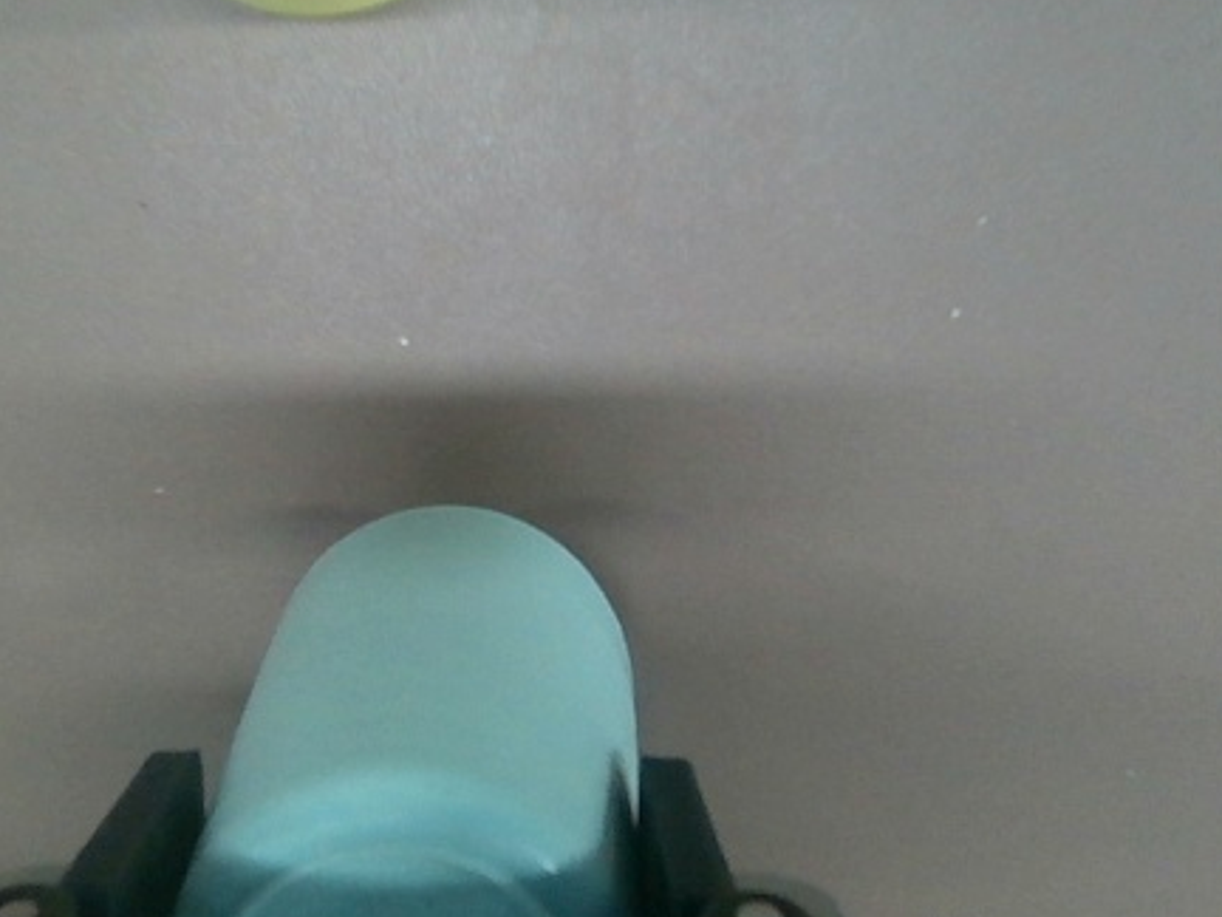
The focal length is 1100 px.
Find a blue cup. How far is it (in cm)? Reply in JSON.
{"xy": [408, 901], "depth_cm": 11.6}
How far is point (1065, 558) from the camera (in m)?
0.221
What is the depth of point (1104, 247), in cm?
21.3
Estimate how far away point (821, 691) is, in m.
0.226
